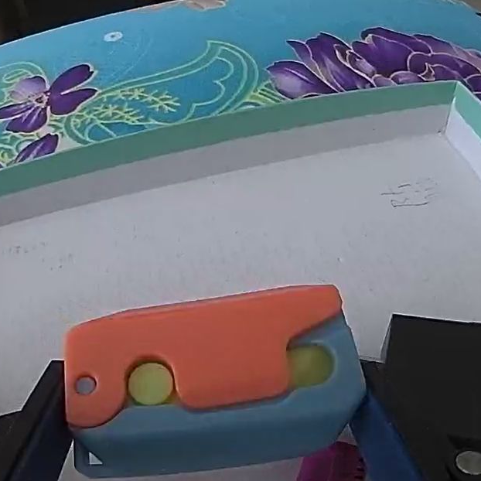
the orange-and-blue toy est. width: 1.6 in
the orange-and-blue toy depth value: 4.0 in
